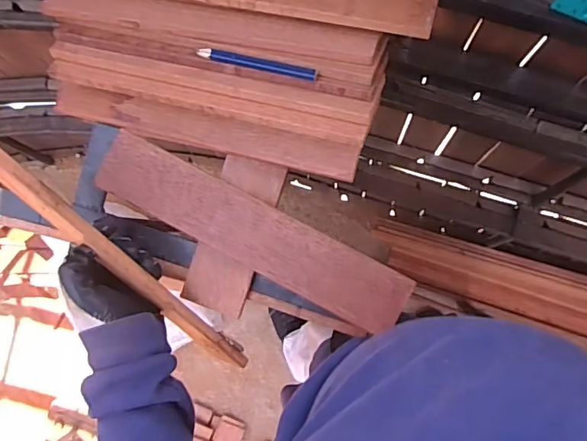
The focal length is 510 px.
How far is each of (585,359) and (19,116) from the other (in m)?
1.23

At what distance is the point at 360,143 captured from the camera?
454mm

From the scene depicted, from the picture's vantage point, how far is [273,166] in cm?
51.3

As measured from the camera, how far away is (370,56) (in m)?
0.45

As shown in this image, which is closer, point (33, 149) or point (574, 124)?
point (574, 124)

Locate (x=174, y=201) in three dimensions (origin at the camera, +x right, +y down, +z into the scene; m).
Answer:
(-0.118, -0.019, 0.507)

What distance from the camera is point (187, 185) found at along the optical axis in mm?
508

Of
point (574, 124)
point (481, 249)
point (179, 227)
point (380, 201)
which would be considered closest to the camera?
point (179, 227)

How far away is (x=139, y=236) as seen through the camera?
52.8cm

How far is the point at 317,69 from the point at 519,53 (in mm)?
340

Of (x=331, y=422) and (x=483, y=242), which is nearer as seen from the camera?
(x=331, y=422)

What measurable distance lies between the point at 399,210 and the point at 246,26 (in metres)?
0.90

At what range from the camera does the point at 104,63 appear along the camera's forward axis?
514 mm

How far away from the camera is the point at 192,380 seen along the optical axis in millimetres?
1308

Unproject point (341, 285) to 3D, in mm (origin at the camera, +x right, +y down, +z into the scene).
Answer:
(47, 63, 489)

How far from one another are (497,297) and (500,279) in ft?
0.16

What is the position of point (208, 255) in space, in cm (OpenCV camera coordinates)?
(-8.6, 3.5, 51.7)

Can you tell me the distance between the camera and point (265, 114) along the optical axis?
0.47 metres

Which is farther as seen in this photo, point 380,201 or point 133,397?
point 380,201

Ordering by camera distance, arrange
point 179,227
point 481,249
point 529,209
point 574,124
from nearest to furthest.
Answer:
point 179,227 < point 574,124 < point 529,209 < point 481,249

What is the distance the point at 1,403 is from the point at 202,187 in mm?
1242

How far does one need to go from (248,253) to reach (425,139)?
624mm

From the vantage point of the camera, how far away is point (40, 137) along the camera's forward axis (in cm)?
129.9
